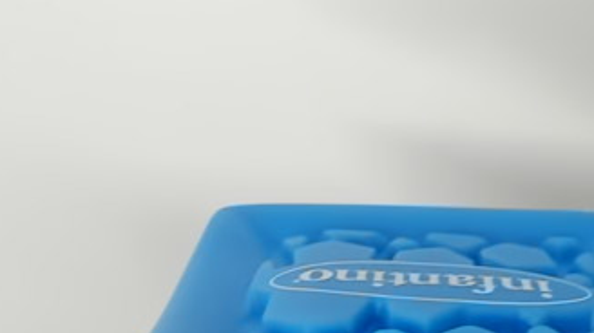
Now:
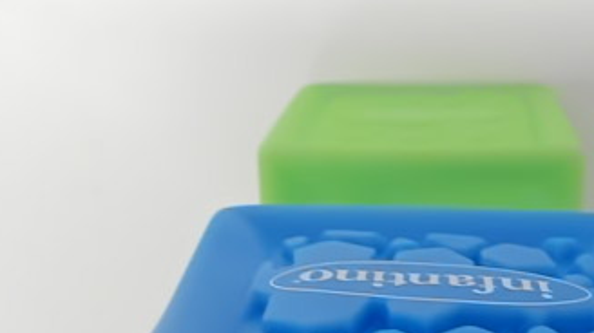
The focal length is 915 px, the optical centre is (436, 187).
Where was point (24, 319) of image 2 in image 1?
out of view
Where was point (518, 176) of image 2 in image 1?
out of view
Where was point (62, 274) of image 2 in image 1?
out of view
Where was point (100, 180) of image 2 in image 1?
out of view
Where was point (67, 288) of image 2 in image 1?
out of view
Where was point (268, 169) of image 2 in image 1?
out of view
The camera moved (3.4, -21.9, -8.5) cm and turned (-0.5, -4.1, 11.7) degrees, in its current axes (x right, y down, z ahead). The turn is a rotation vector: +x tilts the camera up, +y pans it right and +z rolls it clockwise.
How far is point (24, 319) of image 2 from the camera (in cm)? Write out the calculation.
In image 1: out of view, so can't triangulate
Estimated depth ≈ 21.2 cm
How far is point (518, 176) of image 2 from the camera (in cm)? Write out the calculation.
In image 1: out of view, so can't triangulate
Estimated depth ≈ 14.9 cm
